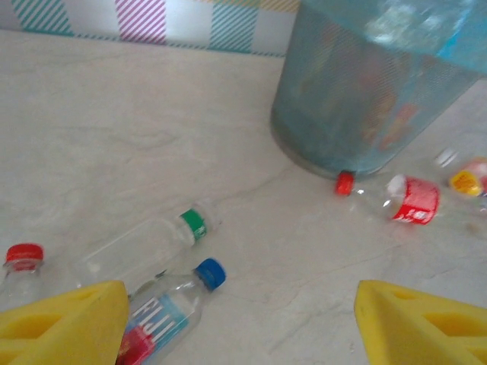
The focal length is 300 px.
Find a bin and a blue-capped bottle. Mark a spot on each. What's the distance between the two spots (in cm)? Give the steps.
Bin: pixel (335, 115), depth ≈ 36.6 cm
Blue-capped bottle: pixel (170, 308), depth ≈ 27.0 cm
Difference across the image ≈ 26.7 cm
Depth difference = 36.6 - 27.0 = 9.6 cm
Distance = sqrt(difference across the image^2 + depth difference^2) = sqrt(26.7^2 + 9.6^2) = 28.4 cm
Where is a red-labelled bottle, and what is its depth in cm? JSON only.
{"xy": [400, 199], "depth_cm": 40.1}
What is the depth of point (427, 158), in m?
0.523
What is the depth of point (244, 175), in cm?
43.3
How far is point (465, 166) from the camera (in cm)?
45.9
